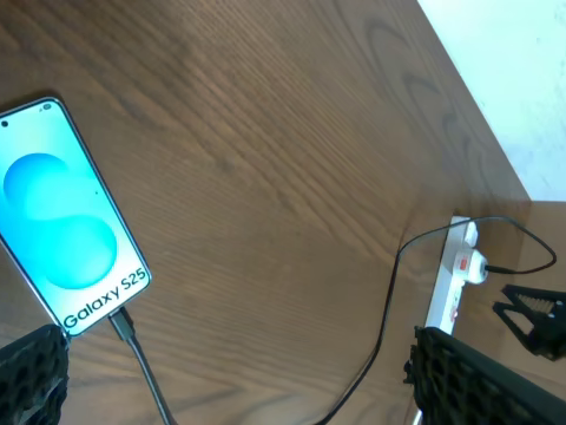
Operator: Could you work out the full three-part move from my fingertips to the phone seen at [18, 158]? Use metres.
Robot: Travel 0.129 m left, 0.002 m up and 0.145 m forward.
